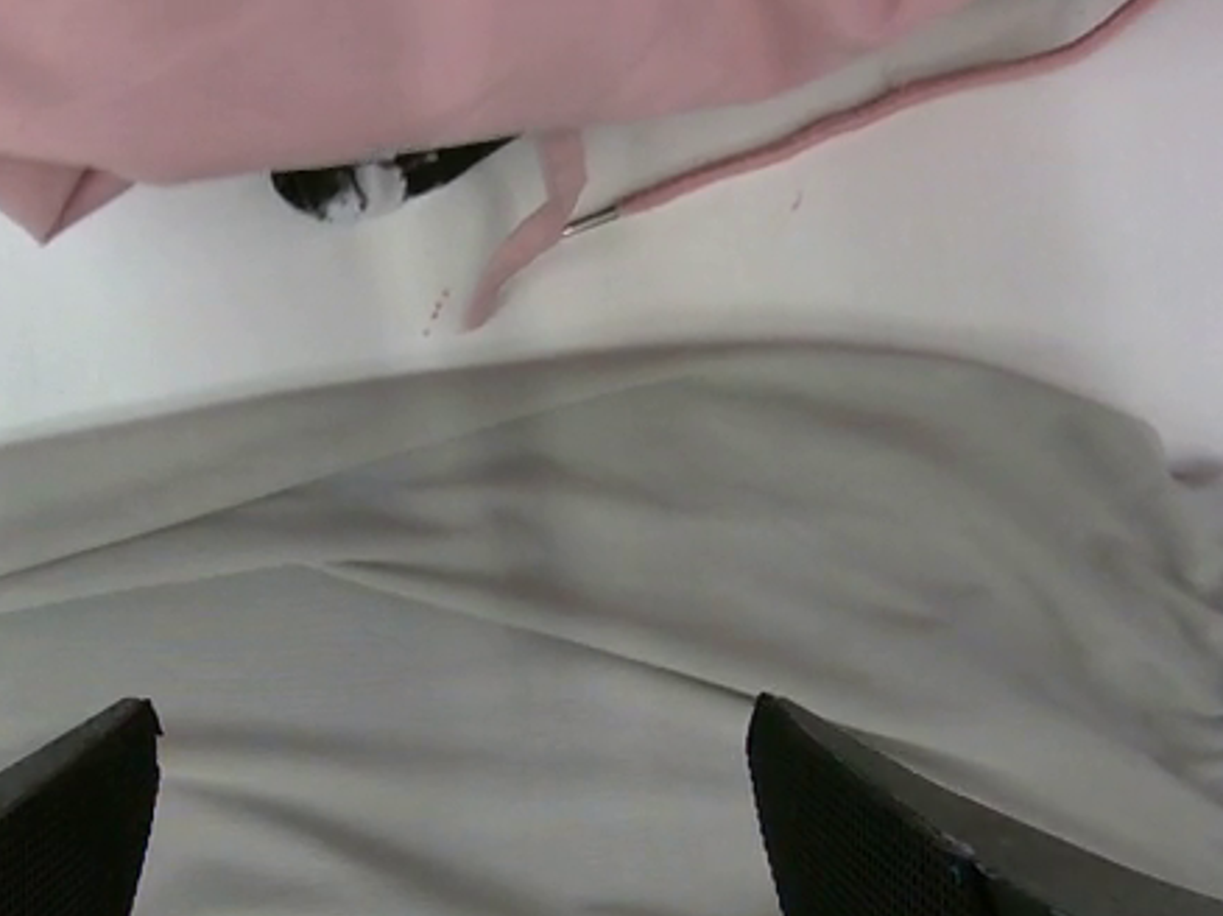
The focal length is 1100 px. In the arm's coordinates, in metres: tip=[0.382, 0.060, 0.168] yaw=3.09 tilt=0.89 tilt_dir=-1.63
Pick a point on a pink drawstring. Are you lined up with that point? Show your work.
Pink drawstring: pixel (543, 230)
Where the gripper would land if lowered straight down: (449, 664)
Offset right in the image ≈ 0.023 m
Offset up in the image ≈ 0.103 m
Image right, in the arm's axes = (cos(yaw), sin(yaw)) = (cos(3.09), sin(3.09)) = (-0.999, 0.052)
Image up, in the arm's axes = (-sin(yaw), cos(yaw)) = (-0.052, -0.999)
Move = offset right × image right + offset up × image up = 0.023 × (-0.999, 0.052) + 0.103 × (-0.052, -0.999) = (-0.028, -0.102) m
New position = tip + move = (0.382, 0.060) + (-0.028, -0.102) = (0.354, -0.042) m
Distance to move = √((-0.028)² + (-0.102)²) = 0.106 m
Lined up (within 0.02 m)? 0.106 ≥ 0.02, so no
